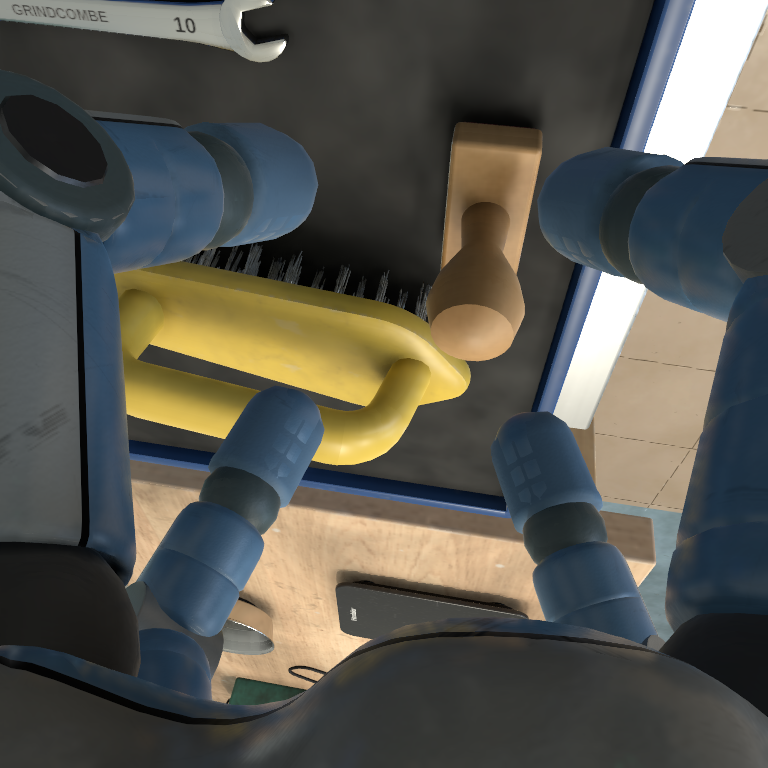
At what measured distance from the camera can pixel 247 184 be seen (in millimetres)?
112

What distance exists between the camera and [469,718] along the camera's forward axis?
31mm

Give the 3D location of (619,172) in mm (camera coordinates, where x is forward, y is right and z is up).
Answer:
(112, 39, 35)

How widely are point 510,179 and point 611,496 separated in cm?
211.8

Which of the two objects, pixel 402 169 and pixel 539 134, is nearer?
pixel 539 134

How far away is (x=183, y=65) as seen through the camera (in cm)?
23.9

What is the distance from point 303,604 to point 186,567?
784 millimetres

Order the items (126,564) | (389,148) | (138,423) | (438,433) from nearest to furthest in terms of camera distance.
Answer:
(126,564)
(389,148)
(438,433)
(138,423)

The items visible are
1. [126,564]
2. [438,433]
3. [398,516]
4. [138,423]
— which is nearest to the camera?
[126,564]

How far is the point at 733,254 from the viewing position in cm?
7.8

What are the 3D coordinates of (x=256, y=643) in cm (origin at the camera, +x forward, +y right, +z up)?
(95.7, -17.9, -36.4)

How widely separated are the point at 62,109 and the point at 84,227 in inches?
0.64

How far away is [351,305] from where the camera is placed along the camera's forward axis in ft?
0.898

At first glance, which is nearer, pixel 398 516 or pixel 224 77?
pixel 224 77

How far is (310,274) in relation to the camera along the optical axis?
30.8cm

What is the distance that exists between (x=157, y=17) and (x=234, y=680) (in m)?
1.260

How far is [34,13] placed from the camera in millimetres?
228

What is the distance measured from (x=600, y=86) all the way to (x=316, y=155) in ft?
0.340

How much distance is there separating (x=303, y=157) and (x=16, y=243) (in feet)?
0.241

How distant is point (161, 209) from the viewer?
0.092 m

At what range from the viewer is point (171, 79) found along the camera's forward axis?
0.244m

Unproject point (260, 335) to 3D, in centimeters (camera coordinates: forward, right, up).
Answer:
(29.1, -5.3, 2.1)

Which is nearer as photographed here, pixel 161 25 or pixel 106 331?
pixel 106 331
